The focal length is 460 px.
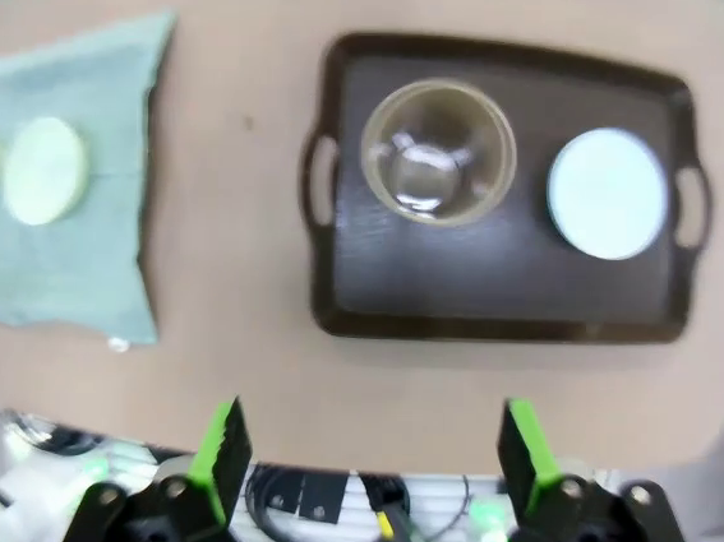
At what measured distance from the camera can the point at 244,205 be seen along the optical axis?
1.450 feet

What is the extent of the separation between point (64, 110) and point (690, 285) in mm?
716

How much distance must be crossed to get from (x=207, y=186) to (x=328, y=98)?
0.148m

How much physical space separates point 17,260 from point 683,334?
2.509 feet

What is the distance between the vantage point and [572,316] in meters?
0.432

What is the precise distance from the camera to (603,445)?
44.7 cm

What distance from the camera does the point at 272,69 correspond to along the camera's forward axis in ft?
1.397

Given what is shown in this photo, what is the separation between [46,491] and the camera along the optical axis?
0.545 meters

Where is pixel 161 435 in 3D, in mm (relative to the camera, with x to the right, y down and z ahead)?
(-231, 189, 477)

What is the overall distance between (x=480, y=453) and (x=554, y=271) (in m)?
0.206

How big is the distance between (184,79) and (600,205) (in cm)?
42.4

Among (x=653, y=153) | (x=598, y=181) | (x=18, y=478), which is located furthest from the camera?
(x=18, y=478)

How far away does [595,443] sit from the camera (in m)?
0.447

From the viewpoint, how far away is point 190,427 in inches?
18.61

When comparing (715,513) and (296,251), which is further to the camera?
(715,513)

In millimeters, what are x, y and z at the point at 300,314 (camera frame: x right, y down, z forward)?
(-60, 42, 450)

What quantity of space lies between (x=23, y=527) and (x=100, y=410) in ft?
0.913

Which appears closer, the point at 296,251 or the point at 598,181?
the point at 598,181

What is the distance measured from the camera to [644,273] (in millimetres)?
423

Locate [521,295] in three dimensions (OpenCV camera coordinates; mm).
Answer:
(155, 23, 432)

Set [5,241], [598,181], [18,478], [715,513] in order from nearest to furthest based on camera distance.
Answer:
[598,181] < [5,241] < [18,478] < [715,513]

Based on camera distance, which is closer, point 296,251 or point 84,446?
point 296,251

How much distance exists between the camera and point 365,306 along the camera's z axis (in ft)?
1.452
